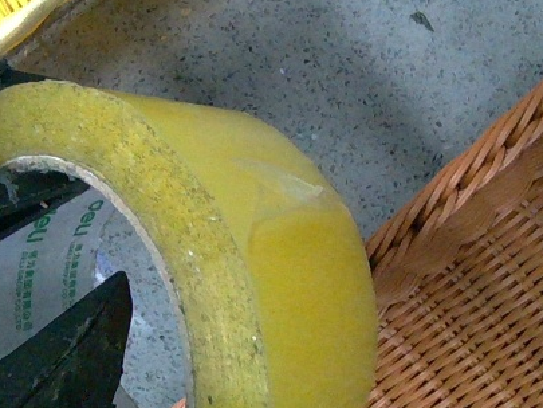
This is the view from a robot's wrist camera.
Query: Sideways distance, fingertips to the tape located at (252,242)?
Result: 1.5 cm left
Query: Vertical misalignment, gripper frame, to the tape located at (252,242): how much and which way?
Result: 1.5 cm up
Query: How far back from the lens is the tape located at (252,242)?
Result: 8.8 cm
